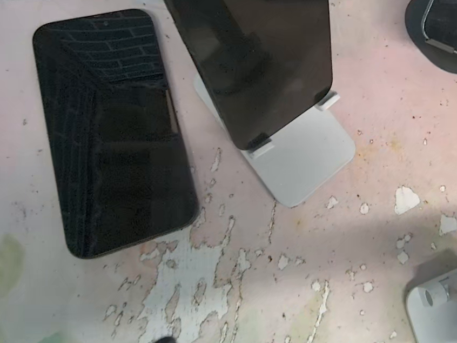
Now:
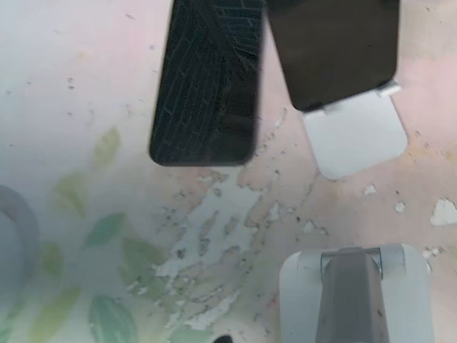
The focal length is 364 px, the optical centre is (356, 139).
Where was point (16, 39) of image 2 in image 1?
out of view
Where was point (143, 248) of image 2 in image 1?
out of view
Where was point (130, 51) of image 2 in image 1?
out of view
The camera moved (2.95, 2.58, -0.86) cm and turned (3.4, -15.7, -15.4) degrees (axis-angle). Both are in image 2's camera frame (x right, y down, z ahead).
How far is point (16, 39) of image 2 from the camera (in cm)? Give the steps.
Same point in image 1: out of view, so can't triangulate
Depth by eye ~ 28.1 cm
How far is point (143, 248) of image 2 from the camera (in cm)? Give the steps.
Same point in image 1: out of view, so can't triangulate
Depth by eye ~ 23.7 cm
